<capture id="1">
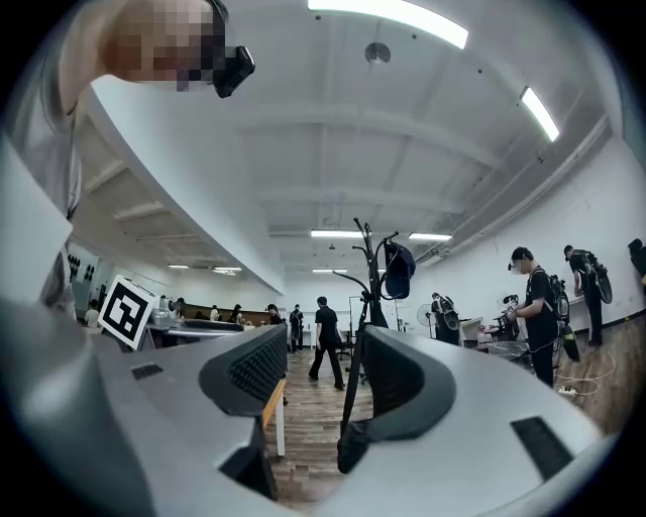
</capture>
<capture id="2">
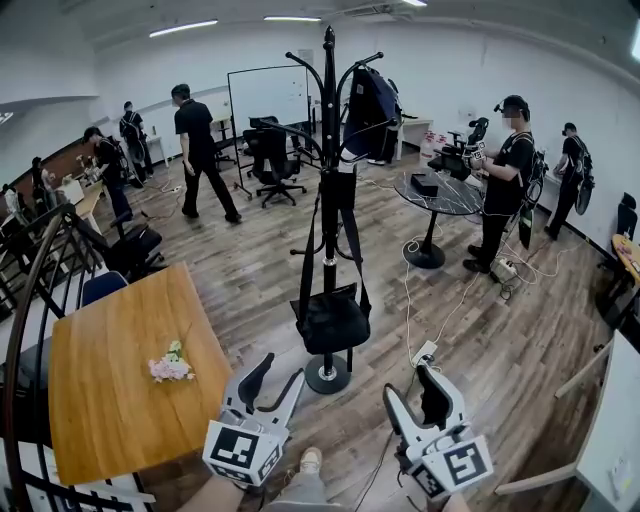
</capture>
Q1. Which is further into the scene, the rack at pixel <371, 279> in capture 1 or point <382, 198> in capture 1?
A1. Point <382, 198> in capture 1.

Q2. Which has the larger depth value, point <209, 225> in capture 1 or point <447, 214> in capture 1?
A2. Point <447, 214> in capture 1.

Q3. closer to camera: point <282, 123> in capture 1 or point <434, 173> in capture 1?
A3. Point <282, 123> in capture 1.

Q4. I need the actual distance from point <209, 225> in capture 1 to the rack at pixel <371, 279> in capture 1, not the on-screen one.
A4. 1.97 meters.

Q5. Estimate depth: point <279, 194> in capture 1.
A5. 3.04 meters.

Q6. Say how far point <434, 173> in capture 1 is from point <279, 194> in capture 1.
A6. 3.28 meters.

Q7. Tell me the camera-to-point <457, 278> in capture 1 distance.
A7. 3.74 meters.

